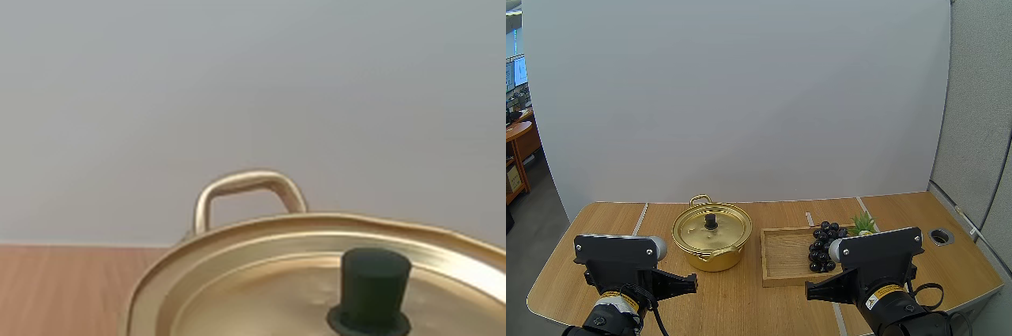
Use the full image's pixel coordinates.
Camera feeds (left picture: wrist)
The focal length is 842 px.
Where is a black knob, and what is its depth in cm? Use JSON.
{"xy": [373, 298], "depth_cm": 27.0}
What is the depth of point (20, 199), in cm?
48.0
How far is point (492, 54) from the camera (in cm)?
43.5
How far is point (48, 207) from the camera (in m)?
0.48
